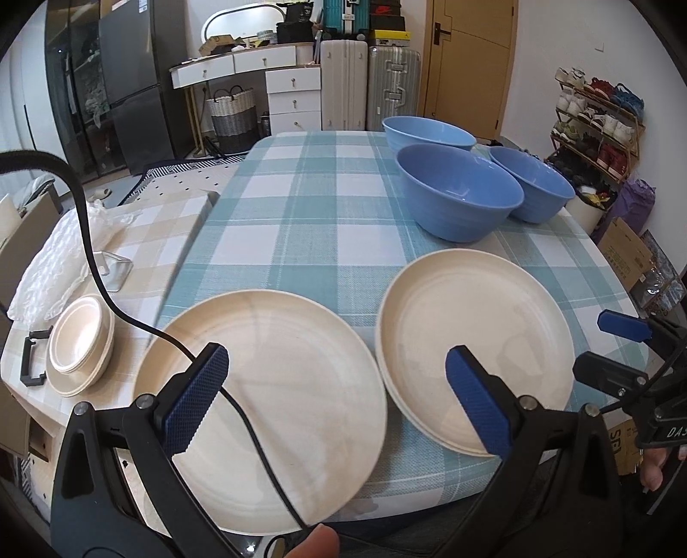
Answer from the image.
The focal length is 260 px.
Which lies at a shorter distance from the camera: the surface at column 480, row 359 or the surface at column 373, row 90?
Answer: the surface at column 480, row 359
How far is the surface at column 170, row 219 from where the picture was taken?
Answer: about 59.3 centimeters
Given the surface at column 303, row 352 and the surface at column 155, row 83, return the one closer to the camera.
Answer: the surface at column 303, row 352
Quick one: depth of the surface at column 271, row 420?
Answer: about 19.1 centimeters
